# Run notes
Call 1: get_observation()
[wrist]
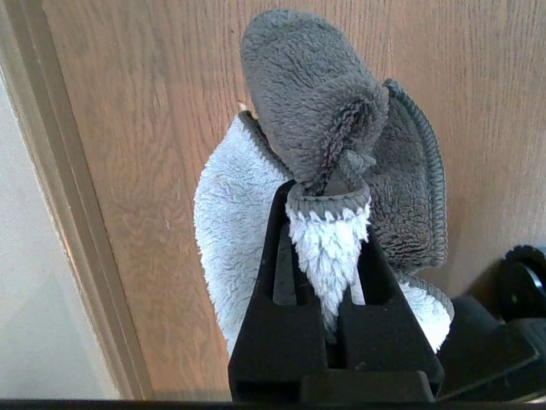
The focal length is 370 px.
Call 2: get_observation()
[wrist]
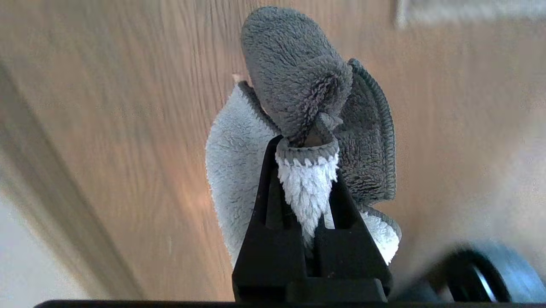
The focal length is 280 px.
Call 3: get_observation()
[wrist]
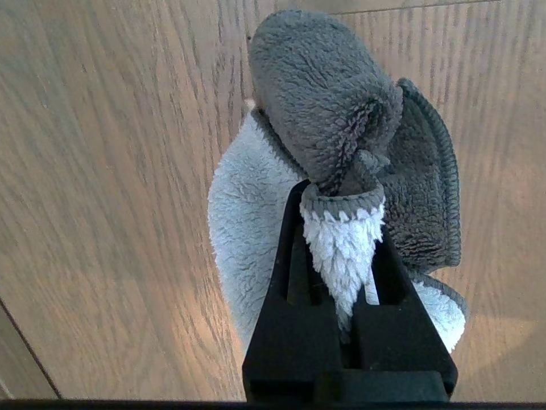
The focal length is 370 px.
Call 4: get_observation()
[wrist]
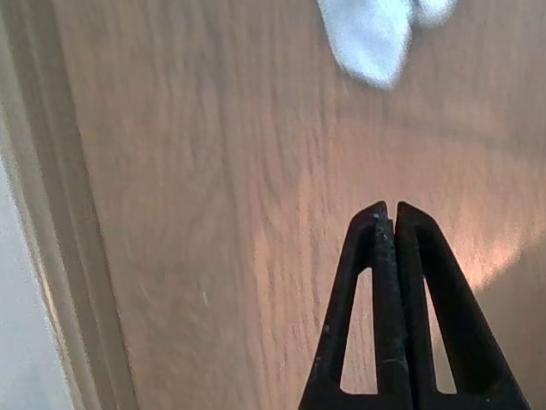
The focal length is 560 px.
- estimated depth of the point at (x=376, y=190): 452 mm
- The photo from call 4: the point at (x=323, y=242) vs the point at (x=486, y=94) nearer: the point at (x=486, y=94)
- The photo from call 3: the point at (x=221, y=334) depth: 303 mm
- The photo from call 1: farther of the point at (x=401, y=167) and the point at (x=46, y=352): the point at (x=46, y=352)
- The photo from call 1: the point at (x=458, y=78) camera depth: 427 mm
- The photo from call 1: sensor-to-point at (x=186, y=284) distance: 567 mm
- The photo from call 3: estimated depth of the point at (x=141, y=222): 255 mm
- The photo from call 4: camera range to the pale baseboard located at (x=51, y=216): 441 mm
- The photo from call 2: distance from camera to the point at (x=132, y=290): 493 mm
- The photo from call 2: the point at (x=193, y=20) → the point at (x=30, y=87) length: 189 mm
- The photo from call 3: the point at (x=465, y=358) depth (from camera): 296 mm
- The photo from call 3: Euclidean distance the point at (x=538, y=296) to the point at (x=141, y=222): 288 mm
